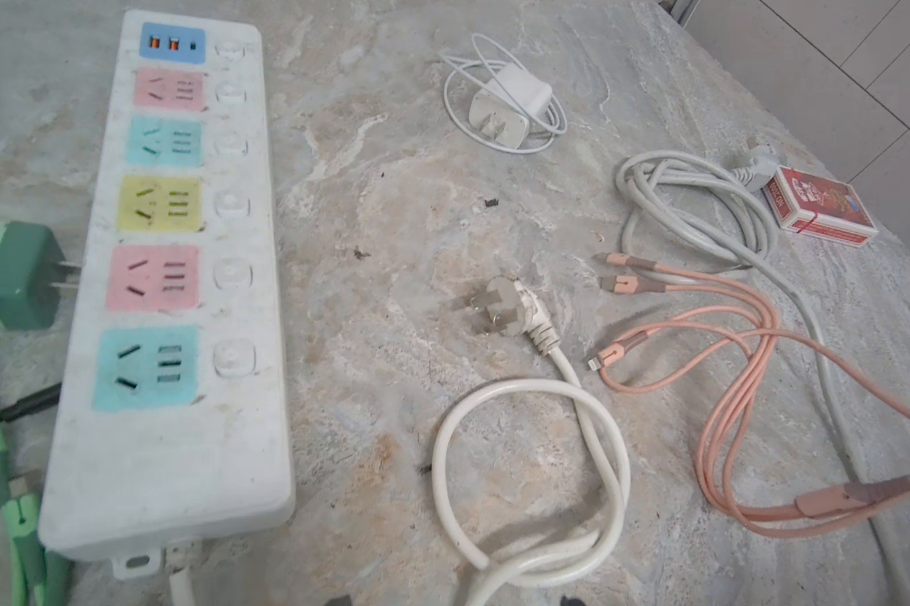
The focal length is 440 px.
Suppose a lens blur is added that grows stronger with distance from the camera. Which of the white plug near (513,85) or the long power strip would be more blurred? the white plug
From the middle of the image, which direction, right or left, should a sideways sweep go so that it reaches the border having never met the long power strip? right
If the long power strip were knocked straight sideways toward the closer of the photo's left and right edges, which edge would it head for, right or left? left
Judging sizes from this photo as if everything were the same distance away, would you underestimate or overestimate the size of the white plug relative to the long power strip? underestimate
